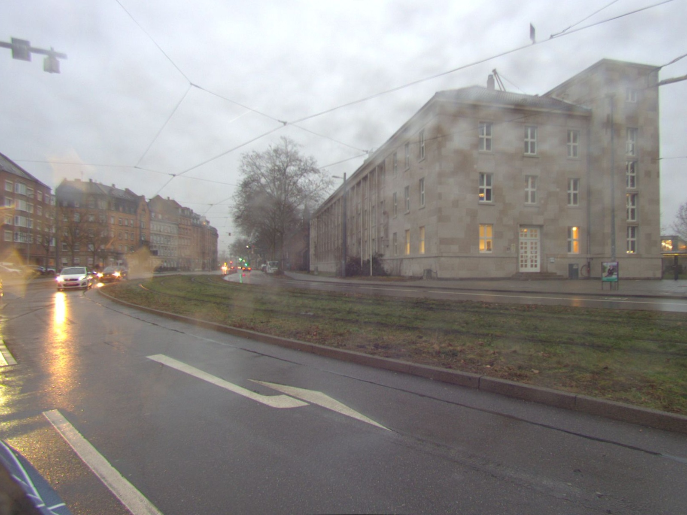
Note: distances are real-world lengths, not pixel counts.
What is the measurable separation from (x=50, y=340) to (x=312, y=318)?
5494 mm

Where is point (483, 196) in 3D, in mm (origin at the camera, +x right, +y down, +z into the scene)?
(9896, -4151, 29738)

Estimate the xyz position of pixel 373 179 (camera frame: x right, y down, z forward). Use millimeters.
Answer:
(3412, -8350, 47135)

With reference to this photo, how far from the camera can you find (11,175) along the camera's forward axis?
241ft

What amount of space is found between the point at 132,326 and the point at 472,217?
2370 cm

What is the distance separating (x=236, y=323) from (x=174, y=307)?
17.9 feet

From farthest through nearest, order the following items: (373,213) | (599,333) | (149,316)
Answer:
1. (373,213)
2. (149,316)
3. (599,333)

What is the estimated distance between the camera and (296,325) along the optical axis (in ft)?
31.2

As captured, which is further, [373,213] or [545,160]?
[373,213]

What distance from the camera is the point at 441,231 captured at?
28.8 m

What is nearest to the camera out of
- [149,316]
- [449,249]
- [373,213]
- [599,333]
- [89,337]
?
[599,333]

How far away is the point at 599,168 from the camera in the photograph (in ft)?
99.5

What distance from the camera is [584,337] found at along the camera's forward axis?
24.4ft

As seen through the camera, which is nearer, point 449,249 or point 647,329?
point 647,329

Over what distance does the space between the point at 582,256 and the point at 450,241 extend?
10.6 m

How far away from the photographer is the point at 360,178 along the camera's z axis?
166ft

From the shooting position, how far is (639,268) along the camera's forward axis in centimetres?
3008

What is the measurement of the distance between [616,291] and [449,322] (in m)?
12.1

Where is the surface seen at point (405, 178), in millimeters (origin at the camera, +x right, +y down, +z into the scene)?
(5201, -6361, 35207)

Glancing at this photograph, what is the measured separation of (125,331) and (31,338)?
170 cm

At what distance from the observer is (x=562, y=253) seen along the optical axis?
3067 centimetres

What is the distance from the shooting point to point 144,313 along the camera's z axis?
42.7 ft

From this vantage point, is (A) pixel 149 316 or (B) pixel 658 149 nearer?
(A) pixel 149 316
